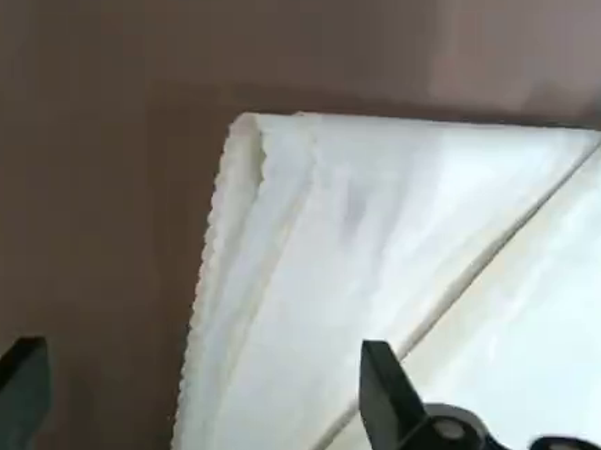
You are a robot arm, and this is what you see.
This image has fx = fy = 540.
> What move do the gripper fingers need, in their own frame, to reach the cloth located at (504, 253)?
[A] 13 cm right / 0 cm up / 9 cm forward
[B] 13 cm left / 0 cm up / 9 cm forward
[A] 13 cm right / 0 cm up / 9 cm forward
